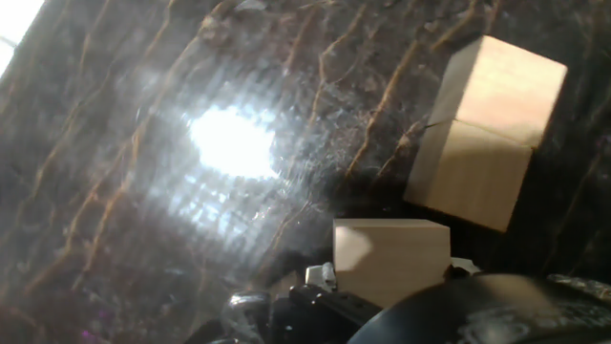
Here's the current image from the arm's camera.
The tan block located at <472, 162> measures 6.1 centimetres across.
The z-distance from the camera to the tan block located at <472, 162> is 23.8 centimetres.
